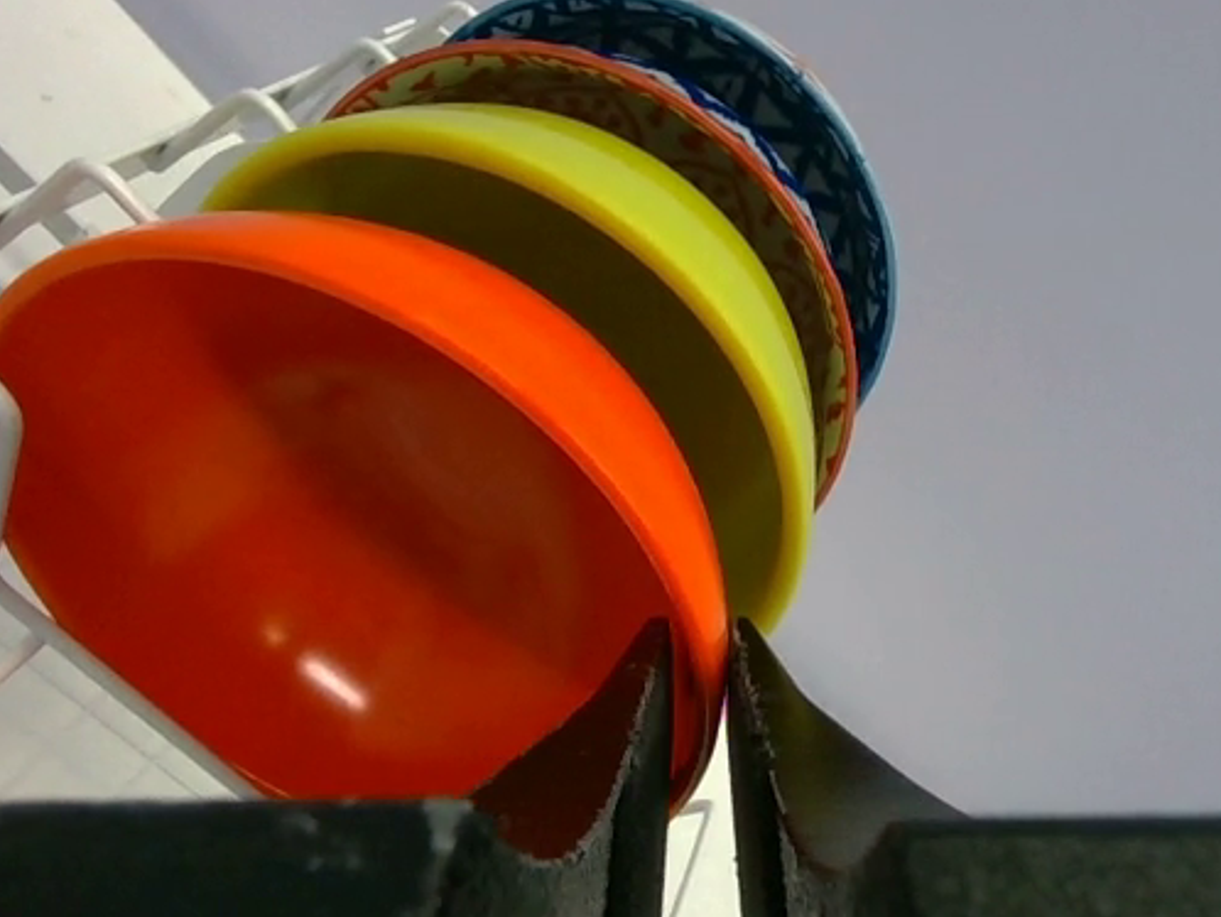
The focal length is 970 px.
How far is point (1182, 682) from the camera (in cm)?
58.9
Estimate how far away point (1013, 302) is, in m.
0.46
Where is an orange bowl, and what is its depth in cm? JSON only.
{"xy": [349, 498], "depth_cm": 18.1}
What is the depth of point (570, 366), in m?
0.12
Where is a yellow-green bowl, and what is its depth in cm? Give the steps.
Pixel: (680, 288)
Opposite edges: (347, 118), (812, 474)
Size in the image = sqrt((812 - 347)^2 + (474 - 118)^2) = 586 px
Actual size ≈ 8.3 cm
Distance from the camera = focal length * actual size / size in the image = 970 * 8.3 / 586 = 13.7 cm
